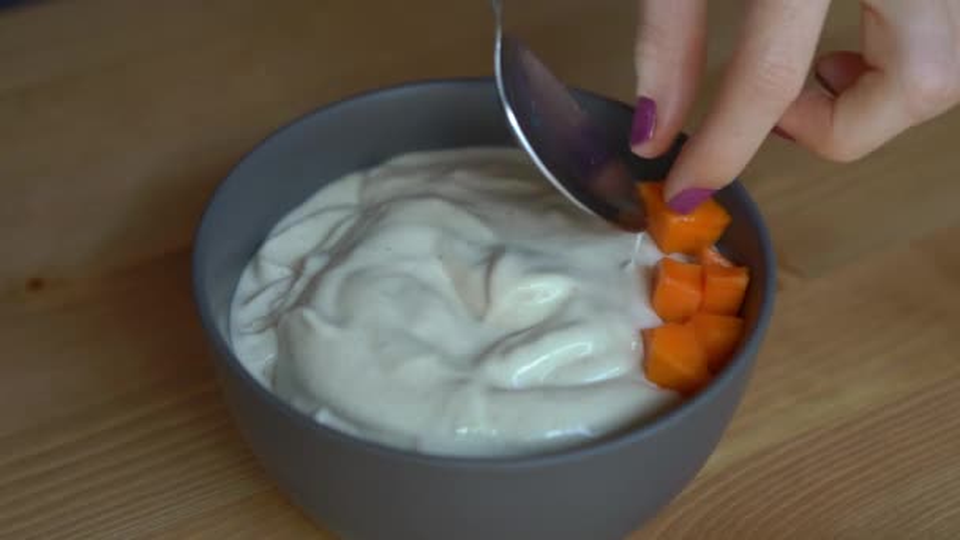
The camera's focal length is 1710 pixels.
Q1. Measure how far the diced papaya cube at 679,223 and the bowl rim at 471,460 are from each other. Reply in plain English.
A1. The straight-line distance between the diced papaya cube at 679,223 and the bowl rim at 471,460 is 4.2 inches.

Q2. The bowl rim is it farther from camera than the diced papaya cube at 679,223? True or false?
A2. False

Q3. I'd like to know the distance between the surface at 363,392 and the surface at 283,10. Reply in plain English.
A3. Straight-line distance, the surface at 363,392 to the surface at 283,10: 10.1 inches.

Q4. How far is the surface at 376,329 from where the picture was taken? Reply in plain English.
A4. The distance from the camera to the surface at 376,329 is 17.1 inches.

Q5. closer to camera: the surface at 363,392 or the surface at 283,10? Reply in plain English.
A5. Of the surface at 363,392 and the surface at 283,10, nearest the camera position is the surface at 363,392.

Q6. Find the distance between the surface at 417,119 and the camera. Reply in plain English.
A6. From where the picture was taken, the surface at 417,119 is about 19.9 inches away.

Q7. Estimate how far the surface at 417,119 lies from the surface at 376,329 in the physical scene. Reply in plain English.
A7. The segment joining the surface at 376,329 and the surface at 417,119 has a length of 3.7 inches.

